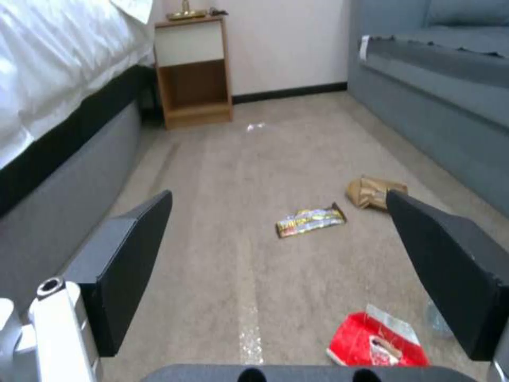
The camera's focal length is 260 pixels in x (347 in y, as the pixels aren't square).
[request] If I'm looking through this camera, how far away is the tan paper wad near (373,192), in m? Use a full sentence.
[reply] The camera sees the tan paper wad near (373,192) at a depth of 0.782 meters.
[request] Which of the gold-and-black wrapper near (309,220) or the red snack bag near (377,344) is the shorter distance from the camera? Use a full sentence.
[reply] Comparing how far the gold-and-black wrapper near (309,220) and the red snack bag near (377,344) are from the camera, the nearer is the red snack bag.
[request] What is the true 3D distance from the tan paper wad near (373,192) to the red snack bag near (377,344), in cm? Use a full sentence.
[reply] A straight line from the tan paper wad near (373,192) to the red snack bag near (377,344) would be 42.6 centimeters long.
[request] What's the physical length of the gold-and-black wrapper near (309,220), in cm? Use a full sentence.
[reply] Based on the photo, the length of the gold-and-black wrapper near (309,220) is estimated at 20.5 centimeters.
